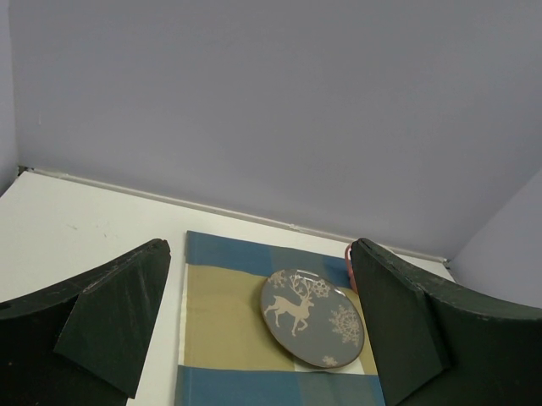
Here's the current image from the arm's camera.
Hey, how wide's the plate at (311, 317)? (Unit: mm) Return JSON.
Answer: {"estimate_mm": 210}
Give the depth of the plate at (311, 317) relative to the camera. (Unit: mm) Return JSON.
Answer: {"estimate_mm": 618}
